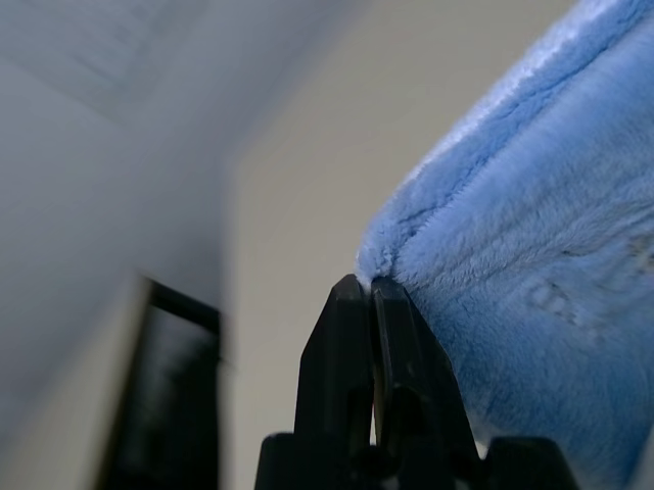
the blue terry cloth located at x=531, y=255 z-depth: 12.2 centimetres.
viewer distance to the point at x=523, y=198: 11.9 centimetres.
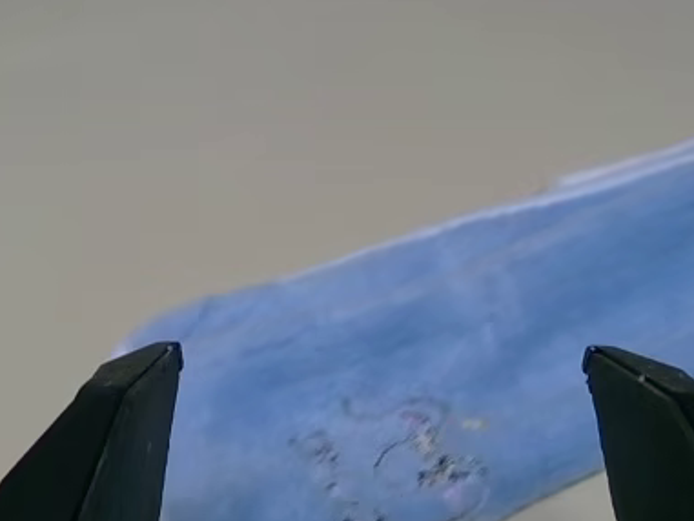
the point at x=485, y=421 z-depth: 15.9 centimetres.
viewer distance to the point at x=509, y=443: 15.7 centimetres.
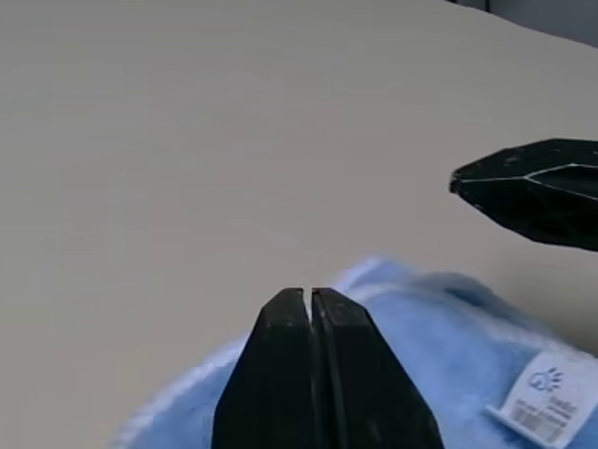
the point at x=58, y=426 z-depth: 23.2 centimetres.
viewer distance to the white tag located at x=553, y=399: 21.9 centimetres.
